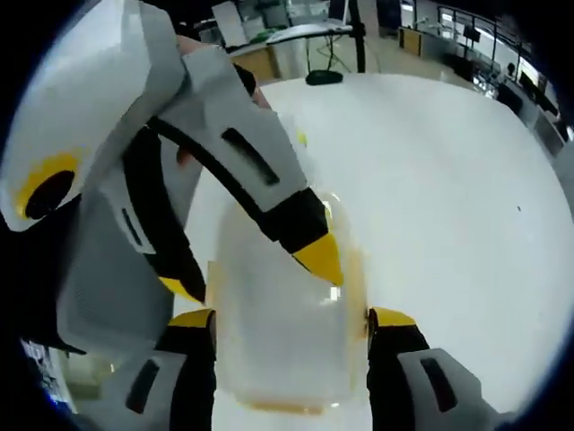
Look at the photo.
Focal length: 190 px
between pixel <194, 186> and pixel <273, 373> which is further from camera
pixel <194, 186>

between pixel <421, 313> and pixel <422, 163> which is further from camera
pixel <422, 163>

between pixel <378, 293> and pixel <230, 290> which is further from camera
pixel <230, 290>

